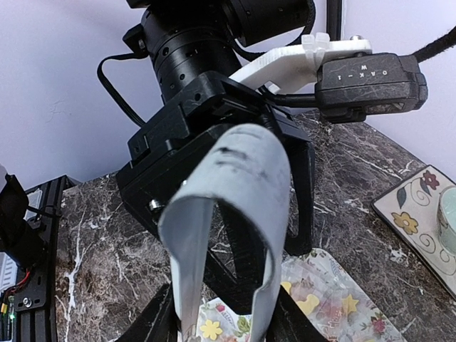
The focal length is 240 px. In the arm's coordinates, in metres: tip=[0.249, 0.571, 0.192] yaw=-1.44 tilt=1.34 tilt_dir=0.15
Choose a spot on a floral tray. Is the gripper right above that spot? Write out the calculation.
Floral tray: pixel (407, 206)
Where the gripper would land: (223, 299)
Error right in the image ≈ 0.287 m
Error up in the image ≈ 0.168 m
Image right, in the arm's axes = (cos(yaw), sin(yaw)) = (cos(-1.44), sin(-1.44)) = (0.130, -0.991)
Image up, in the arm's axes = (-sin(yaw), cos(yaw)) = (0.991, 0.130)
Move = error right * image right + error up * image up = 0.287 * (0.130, -0.991) + 0.168 * (0.991, 0.130) = (0.204, -0.263) m
Target = tip + move = (0.249, 0.571) + (0.204, -0.263) = (0.453, 0.308) m
Length of the move = sqrt(0.204^2 + (-0.263)^2) = 0.333 m
Lined up (within 0.02 m)? 0.333 >= 0.02, so no
